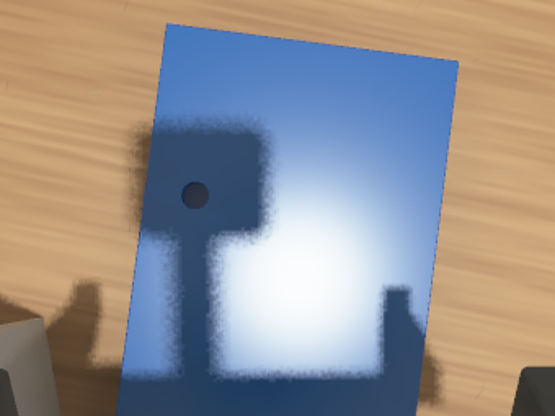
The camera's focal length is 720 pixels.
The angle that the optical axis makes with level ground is 87 deg.
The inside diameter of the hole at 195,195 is 0.01 metres.
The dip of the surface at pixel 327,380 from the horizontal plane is 0 deg.
